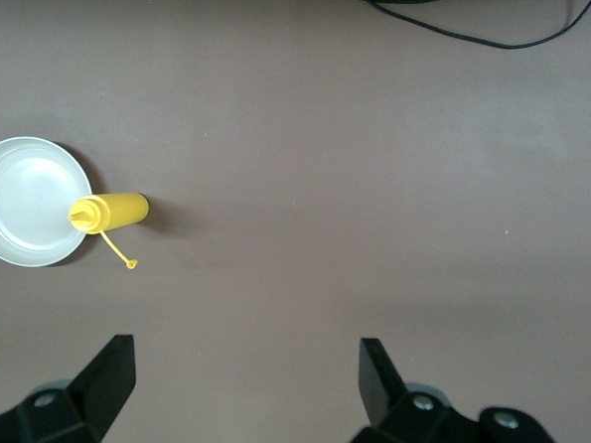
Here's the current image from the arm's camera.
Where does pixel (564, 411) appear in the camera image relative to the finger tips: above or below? below
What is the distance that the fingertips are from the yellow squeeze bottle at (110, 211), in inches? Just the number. 14.2
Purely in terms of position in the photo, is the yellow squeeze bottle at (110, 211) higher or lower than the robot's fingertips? higher
